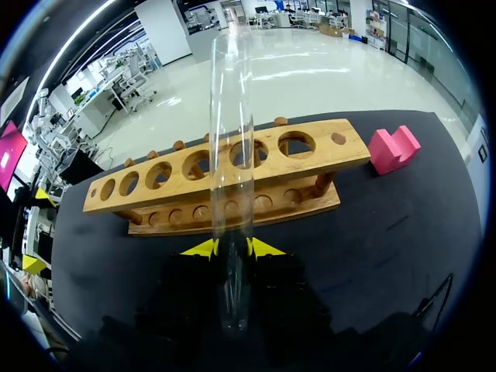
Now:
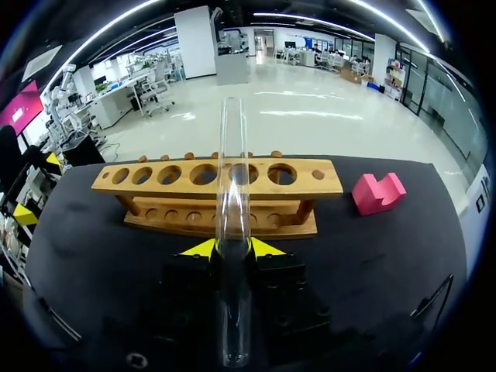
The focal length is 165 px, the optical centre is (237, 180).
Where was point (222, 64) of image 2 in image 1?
[196, 42]
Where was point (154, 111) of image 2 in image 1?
[138, 105]
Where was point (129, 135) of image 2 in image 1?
[119, 136]
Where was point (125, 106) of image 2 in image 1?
[108, 109]
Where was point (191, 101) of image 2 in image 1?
[173, 86]
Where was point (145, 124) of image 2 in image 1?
[132, 120]
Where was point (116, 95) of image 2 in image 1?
[97, 102]
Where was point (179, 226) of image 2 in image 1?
[186, 226]
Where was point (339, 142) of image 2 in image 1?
[332, 97]
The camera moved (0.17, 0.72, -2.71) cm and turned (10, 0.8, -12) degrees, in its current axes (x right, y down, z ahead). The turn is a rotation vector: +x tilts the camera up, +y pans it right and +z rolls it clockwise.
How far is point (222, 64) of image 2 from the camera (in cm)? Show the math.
Same point in image 1: (196, 42)
Lens distortion: too large to triangulate
Depth by eye: about 288.3 cm
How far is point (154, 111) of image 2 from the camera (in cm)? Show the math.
Same point in image 1: (138, 105)
Lens distortion: too large to triangulate
Depth by eye: about 260.8 cm
